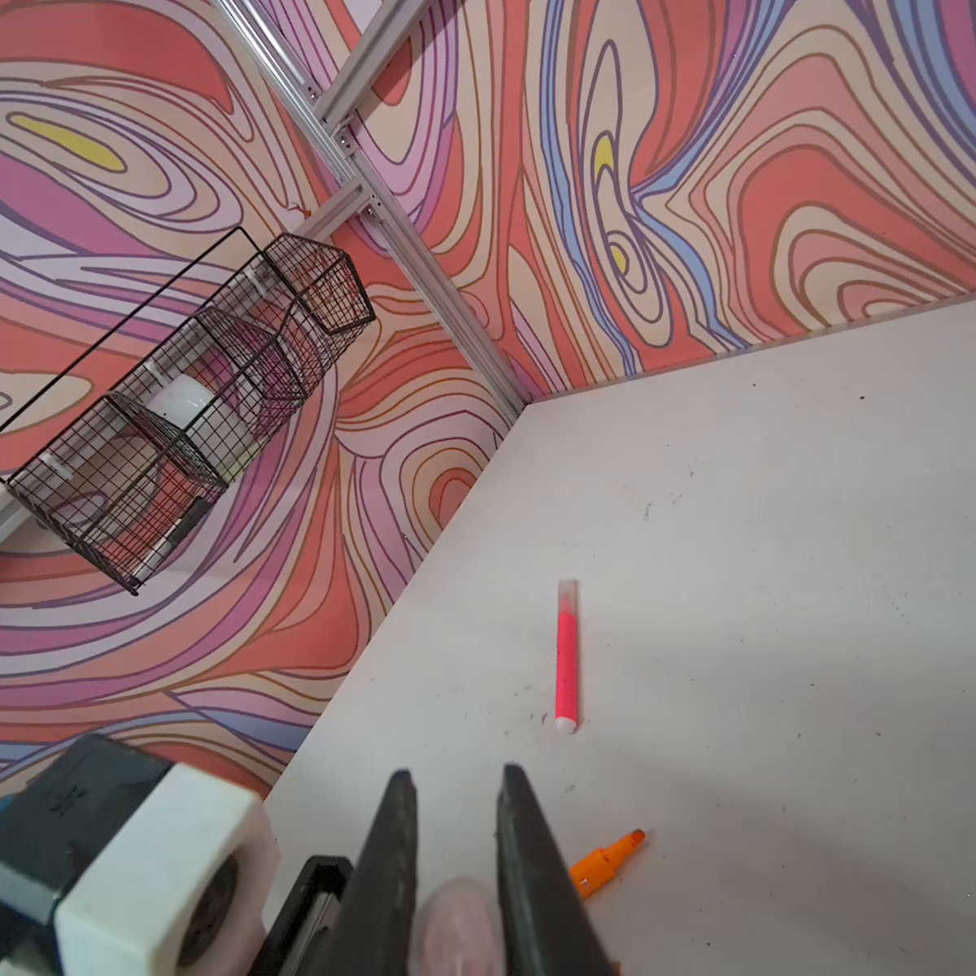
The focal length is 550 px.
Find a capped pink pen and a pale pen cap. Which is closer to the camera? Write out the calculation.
Capped pink pen: pixel (565, 655), depth ~ 43.6 cm
Pale pen cap: pixel (458, 925), depth ~ 6.2 cm
Depths: 6.2 < 43.6
Closer to the camera: pale pen cap
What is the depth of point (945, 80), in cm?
38.9
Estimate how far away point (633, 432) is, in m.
0.610
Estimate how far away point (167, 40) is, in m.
0.631
